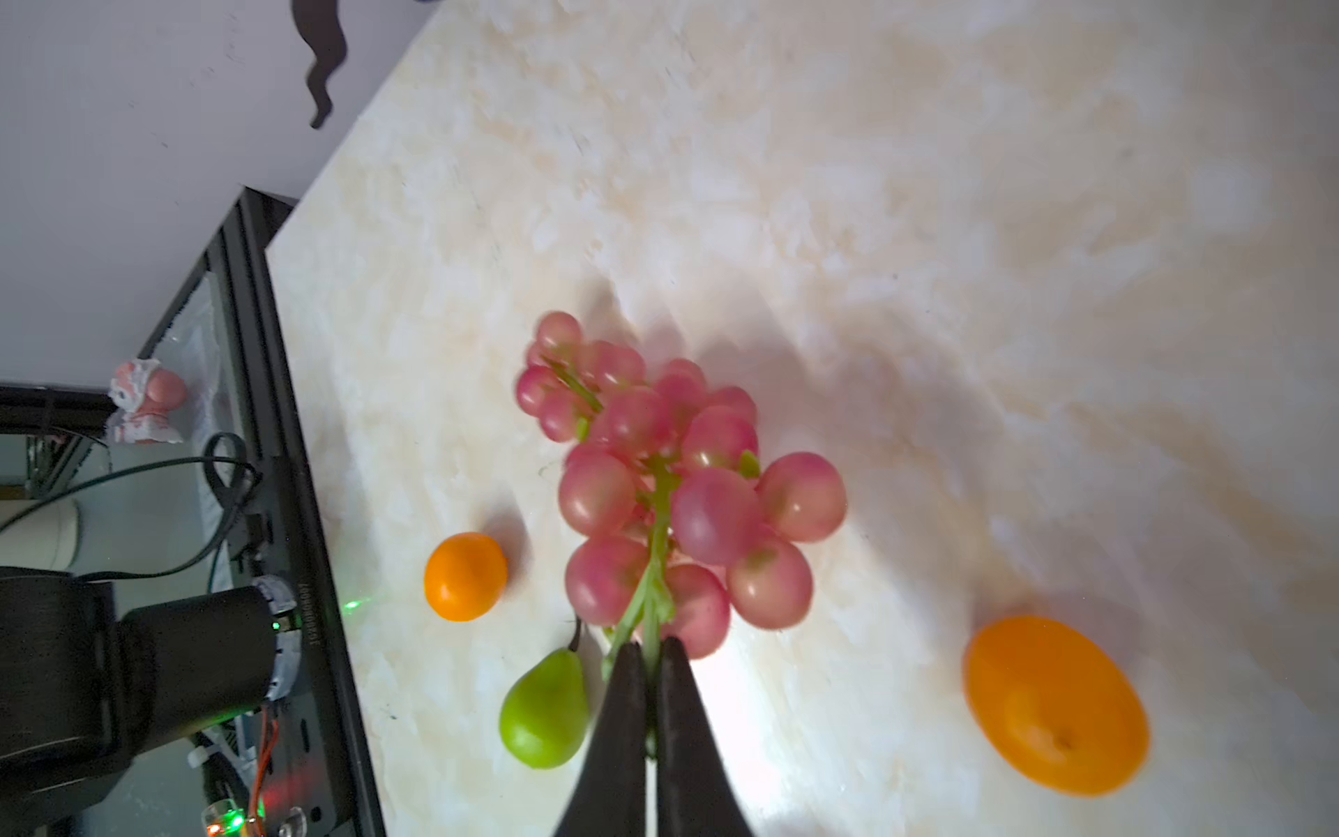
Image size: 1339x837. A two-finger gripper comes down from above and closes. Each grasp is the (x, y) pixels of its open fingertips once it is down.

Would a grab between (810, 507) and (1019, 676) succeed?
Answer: No

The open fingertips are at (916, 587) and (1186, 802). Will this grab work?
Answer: Yes

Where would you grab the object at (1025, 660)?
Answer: [[925, 710], [1163, 642]]

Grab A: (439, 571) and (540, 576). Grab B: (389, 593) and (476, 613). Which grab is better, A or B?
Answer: A

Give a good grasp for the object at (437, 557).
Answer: [[451, 504], [516, 657]]

